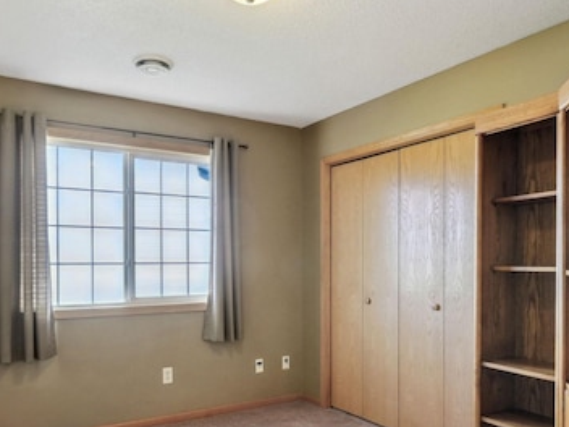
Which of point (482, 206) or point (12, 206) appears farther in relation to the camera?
point (12, 206)

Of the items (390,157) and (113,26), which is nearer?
(113,26)

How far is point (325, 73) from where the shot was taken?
11.0 ft

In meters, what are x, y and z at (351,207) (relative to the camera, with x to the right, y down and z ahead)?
(0.53, -0.04, 4.10)

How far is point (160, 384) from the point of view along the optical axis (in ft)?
12.3

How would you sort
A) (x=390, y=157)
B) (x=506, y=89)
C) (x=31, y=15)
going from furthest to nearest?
(x=390, y=157) > (x=506, y=89) > (x=31, y=15)

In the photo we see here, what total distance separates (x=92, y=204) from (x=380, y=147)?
84.2 inches

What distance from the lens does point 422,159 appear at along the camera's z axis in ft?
11.5

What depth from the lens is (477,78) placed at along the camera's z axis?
314 cm

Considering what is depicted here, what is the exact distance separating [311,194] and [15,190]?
2337 mm

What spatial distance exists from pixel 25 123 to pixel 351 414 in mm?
3180

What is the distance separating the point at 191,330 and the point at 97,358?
741 mm

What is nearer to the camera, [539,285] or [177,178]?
[539,285]

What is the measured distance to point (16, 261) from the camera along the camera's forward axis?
3.21 metres

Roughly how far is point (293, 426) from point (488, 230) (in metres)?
2.07

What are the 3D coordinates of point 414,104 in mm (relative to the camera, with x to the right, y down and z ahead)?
(878, -730, 3555)

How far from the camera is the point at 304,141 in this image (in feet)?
15.2

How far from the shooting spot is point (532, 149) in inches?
111

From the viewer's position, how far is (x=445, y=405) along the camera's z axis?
3.23 metres

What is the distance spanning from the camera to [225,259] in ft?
13.1

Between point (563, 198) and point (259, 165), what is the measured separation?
260 centimetres

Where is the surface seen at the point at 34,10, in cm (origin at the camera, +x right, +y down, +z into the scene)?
(-119, -95, 246)

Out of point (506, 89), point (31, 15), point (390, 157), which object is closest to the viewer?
point (31, 15)
